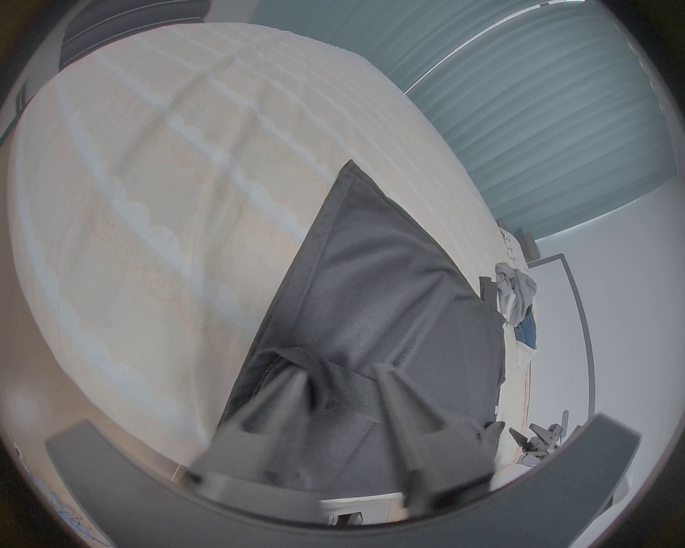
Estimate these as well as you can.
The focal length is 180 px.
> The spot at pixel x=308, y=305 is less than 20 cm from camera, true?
Yep.
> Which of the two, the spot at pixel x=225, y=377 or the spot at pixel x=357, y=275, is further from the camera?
The spot at pixel x=357, y=275.
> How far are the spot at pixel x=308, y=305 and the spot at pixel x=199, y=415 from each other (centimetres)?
9.7 cm.
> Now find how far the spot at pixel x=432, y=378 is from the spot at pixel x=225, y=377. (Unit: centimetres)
20.7 cm.
